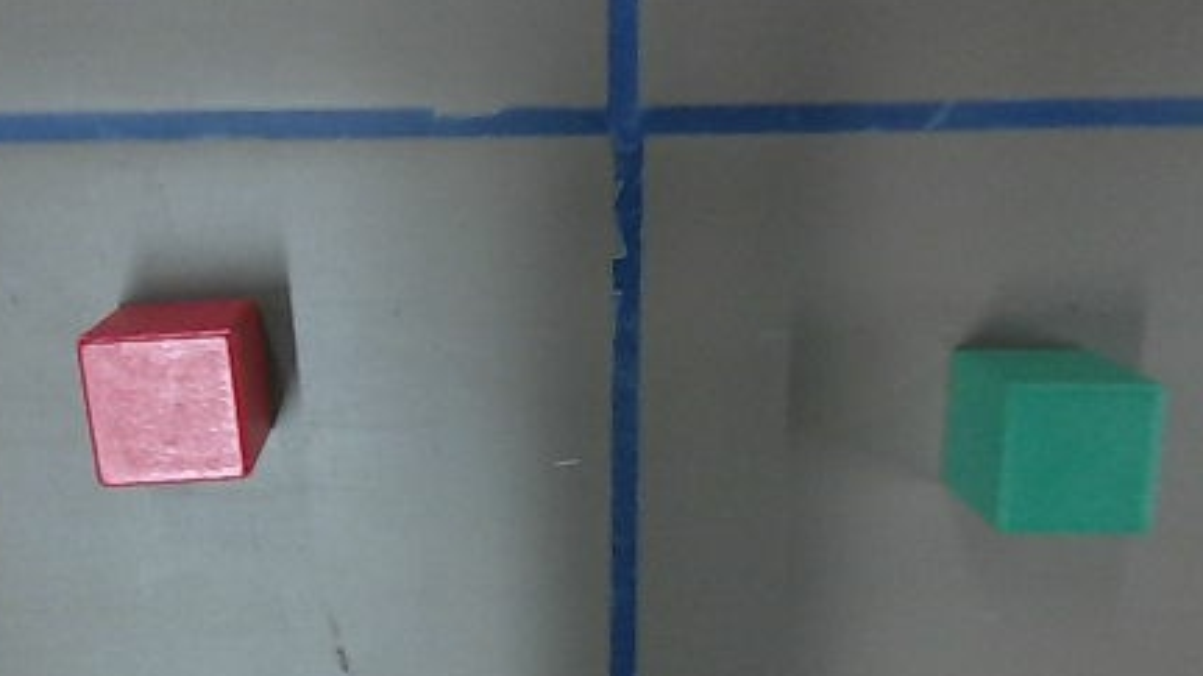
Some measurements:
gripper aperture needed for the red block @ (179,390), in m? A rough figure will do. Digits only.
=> 0.06
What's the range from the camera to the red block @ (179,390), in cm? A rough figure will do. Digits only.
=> 40
